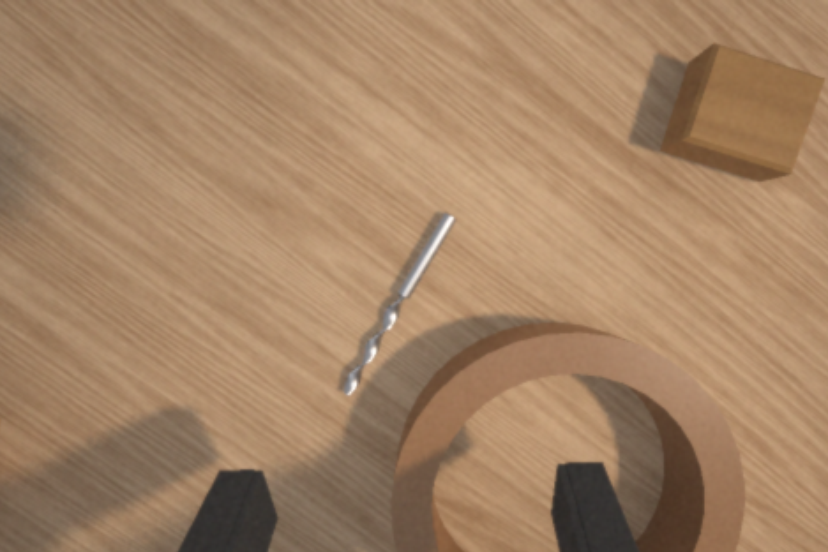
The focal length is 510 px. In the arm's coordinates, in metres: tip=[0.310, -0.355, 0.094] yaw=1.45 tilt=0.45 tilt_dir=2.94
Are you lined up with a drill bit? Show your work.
Drill bit: pixel (403, 295)
Going straight down, the gripper lands at: (413, 465)
Error right in the image ≈ -0.002 m
Error up in the image ≈ 0.046 m
Image right, in the arm's axes = (cos(yaw), sin(yaw)) = (cos(1.45), sin(1.45)) = (0.121, 0.993)
Image up, in the arm's axes = (-sin(yaw), cos(yaw)) = (-0.993, 0.121)
Move = error right × image right + error up × image up = -0.002 × (0.121, 0.993) + 0.046 × (-0.993, 0.121) = (-0.046, 0.004) m
Target = tip + move = (0.310, -0.355) + (-0.046, 0.004) = (0.264, -0.351) m
Distance to move = √((-0.046)² + 0.004²) = 0.046 m
Lined up (within 0.02 m)? 0.046 ≥ 0.02, so no
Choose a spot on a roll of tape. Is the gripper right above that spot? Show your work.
Roll of tape: pixel (673, 533)
Going straight down, the gripper lands at: (413, 465)
Error right in the image ≈ 0.077 m
Error up in the image ≈ -0.029 m
Image right, in the arm's axes = (cos(yaw), sin(yaw)) = (cos(1.45), sin(1.45)) = (0.121, 0.993)
Image up, in the arm's axes = (-sin(yaw), cos(yaw)) = (-0.993, 0.121)
Move = error right × image right + error up × image up = 0.077 × (0.121, 0.993) + (-0.029) × (-0.993, 0.121) = (0.038, 0.073) m
Target = tip + move = (0.310, -0.355) + (0.038, 0.073) = (0.348, -0.282) m
Distance to move = √(0.038² + 0.073²) = 0.082 m
Lined up (within 0.02 m)? 0.082 ≥ 0.02, so no
